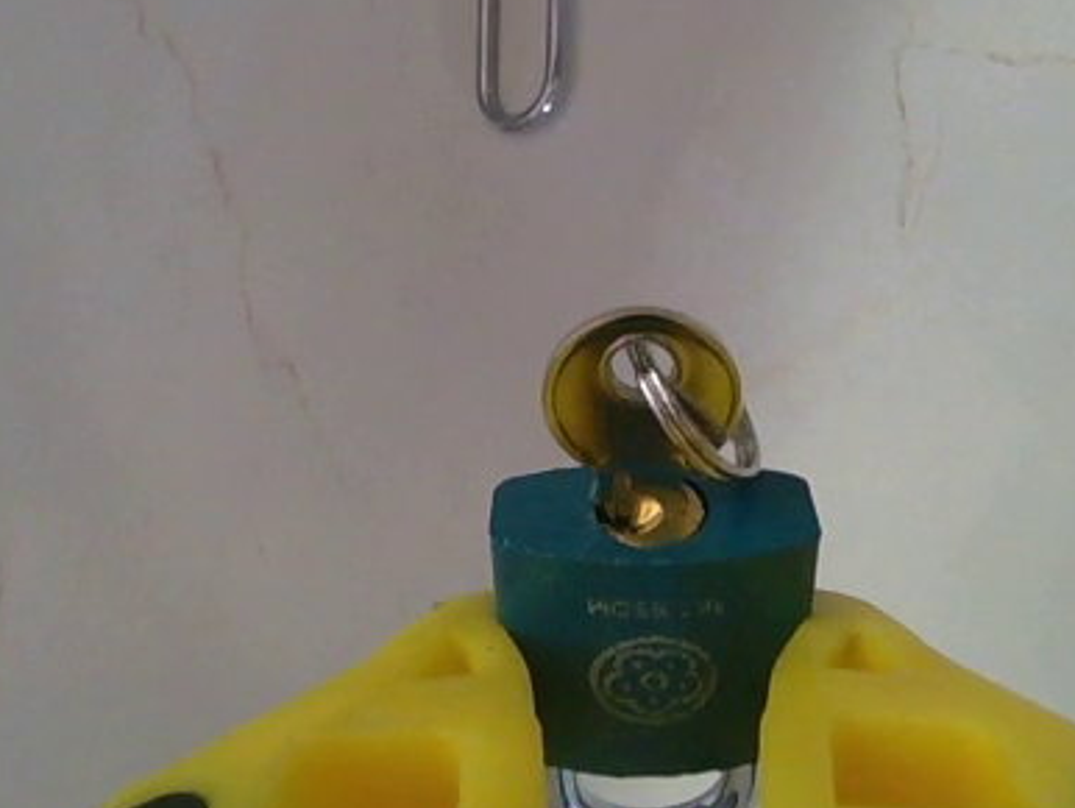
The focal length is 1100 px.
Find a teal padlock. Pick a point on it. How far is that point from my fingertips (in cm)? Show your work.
Where the fingertips would meet: at (657, 673), depth ≈ 9.4 cm
Teal padlock: at (647, 642), depth ≈ 8.0 cm
Ahead = object depth - fingertip depth = 8.0 - 9.4 = -1.4 cm
Right of the fingertips ≈ -0.1 cm
Down from the fingertips ≈ -0.7 cm
Distance = √(ahead² + right² + down²) = √((-1.4)² + (-0.1)² + (-0.7)²) = 1.6 cm
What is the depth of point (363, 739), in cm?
7.2
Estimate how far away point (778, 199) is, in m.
0.219
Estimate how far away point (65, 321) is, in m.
0.302
